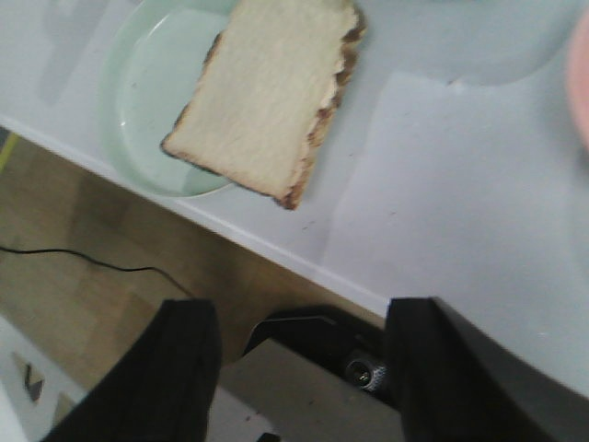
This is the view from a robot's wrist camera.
Input: How far is the spot at (535, 234) from me, looking through this camera? No need to be exact.
Output: ~24 cm
Input: Of the two, the spot at (549, 279) and the spot at (362, 162), which is closest to the camera?
Output: the spot at (549, 279)
Input: distance from camera to the plate at (146, 83)? No need to be exact.
Output: ~37 cm
